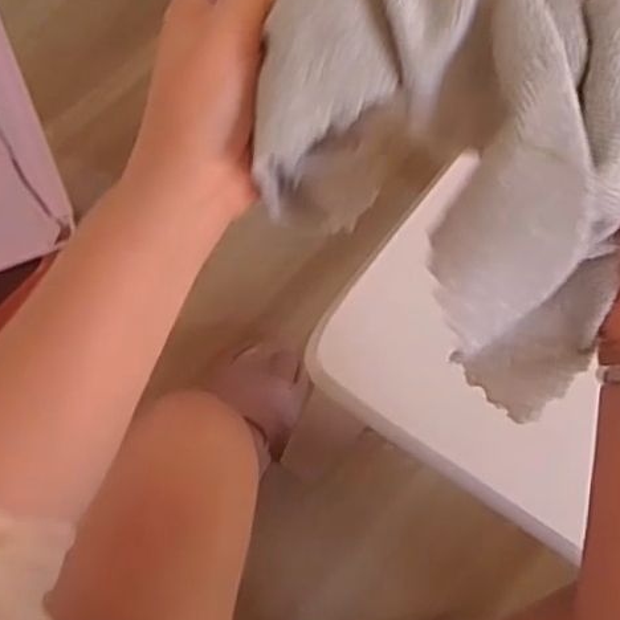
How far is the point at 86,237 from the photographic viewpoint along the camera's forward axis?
29.8 centimetres

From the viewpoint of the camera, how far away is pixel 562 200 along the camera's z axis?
261 mm

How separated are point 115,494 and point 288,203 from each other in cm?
20.1

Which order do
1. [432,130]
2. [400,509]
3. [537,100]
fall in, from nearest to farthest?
[537,100] → [432,130] → [400,509]

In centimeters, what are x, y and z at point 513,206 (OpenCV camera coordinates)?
(6.8, -3.5, 26.3)

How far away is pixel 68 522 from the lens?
0.319m

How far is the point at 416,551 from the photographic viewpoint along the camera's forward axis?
3.045ft

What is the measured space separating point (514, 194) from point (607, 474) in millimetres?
143

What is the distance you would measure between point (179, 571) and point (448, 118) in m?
0.292

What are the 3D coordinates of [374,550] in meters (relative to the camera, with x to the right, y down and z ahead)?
(0.076, 0.287, 0.931)

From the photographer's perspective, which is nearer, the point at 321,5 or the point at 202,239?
the point at 321,5

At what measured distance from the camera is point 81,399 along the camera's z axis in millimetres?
305

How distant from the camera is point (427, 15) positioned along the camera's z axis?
0.258 m

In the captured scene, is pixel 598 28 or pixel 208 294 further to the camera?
pixel 208 294

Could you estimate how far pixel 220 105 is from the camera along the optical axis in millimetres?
276

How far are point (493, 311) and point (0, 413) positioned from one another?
19.5 cm

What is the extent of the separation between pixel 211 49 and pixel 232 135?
0.031 metres

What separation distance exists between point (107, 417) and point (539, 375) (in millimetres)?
181

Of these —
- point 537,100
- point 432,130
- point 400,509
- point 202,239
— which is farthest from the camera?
point 400,509

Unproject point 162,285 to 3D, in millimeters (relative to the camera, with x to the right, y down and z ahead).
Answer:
(-59, -10, 304)

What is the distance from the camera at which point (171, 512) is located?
433mm

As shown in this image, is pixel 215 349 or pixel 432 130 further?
pixel 215 349

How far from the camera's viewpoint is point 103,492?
1.394 feet
